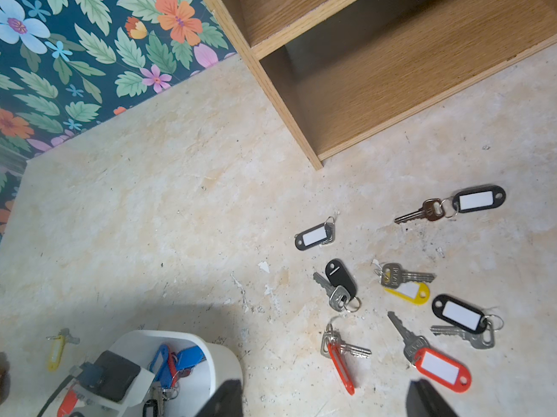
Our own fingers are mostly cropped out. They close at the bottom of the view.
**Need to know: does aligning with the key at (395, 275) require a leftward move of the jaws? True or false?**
false

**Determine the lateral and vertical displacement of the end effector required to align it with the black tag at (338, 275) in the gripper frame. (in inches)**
right by 0.9 in, down by 3.7 in

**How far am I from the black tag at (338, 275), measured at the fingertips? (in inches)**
8.9 in

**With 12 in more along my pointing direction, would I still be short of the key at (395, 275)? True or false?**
false

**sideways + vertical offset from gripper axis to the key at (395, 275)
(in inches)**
right by 3.2 in, down by 3.3 in

